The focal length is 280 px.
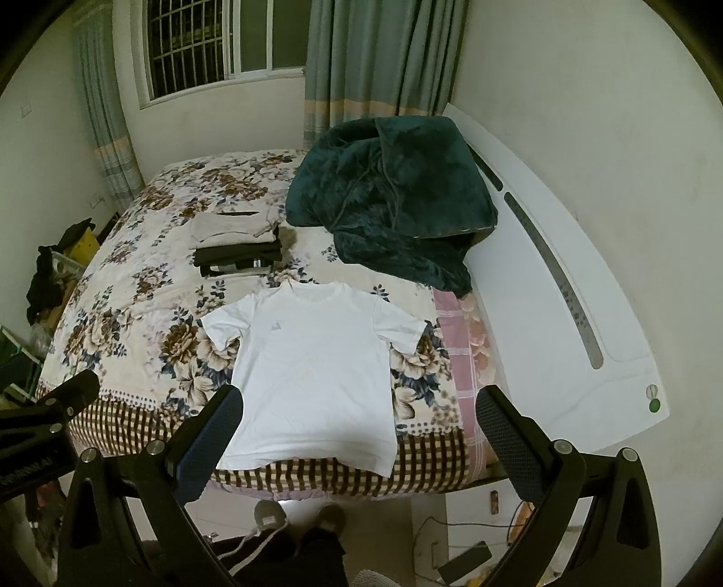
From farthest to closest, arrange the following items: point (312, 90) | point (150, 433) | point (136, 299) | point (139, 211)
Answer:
point (312, 90) → point (139, 211) → point (136, 299) → point (150, 433)

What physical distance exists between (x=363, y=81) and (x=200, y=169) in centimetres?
110.6

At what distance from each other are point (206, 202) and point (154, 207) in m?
0.30

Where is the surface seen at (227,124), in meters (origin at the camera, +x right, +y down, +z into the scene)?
(-0.954, -1.306, 1.549)

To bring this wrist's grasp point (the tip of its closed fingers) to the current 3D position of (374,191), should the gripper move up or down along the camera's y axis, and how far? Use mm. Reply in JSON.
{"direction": "up", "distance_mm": 483}

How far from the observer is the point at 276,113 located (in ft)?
5.06

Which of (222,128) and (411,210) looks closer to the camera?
(411,210)

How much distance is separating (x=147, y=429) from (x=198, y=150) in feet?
6.70

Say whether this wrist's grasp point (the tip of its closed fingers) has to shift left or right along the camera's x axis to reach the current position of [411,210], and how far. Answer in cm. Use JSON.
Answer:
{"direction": "right", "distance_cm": 20.2}

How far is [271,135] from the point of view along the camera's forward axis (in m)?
1.67

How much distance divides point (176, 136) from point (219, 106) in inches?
17.69

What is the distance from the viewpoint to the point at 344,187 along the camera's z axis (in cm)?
105.2

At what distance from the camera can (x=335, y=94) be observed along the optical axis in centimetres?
138.3

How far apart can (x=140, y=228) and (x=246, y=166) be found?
631 millimetres

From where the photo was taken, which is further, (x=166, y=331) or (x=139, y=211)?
(x=139, y=211)

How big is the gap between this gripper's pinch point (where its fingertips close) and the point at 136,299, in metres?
0.93

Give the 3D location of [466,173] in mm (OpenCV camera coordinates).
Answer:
(433, -520, 959)

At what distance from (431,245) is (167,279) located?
95.2 cm

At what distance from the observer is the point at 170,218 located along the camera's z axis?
0.94 m

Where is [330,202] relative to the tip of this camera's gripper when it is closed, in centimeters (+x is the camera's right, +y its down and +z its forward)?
(-11.2, -44.0, 92.7)

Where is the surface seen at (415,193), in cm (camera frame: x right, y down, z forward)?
(22.6, -43.2, 101.9)

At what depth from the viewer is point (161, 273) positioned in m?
0.77

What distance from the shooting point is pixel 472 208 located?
0.95 meters

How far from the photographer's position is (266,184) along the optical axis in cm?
113.7

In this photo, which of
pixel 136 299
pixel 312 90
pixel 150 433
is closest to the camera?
pixel 150 433

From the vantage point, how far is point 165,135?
1.49 meters

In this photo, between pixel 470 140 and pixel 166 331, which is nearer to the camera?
pixel 166 331
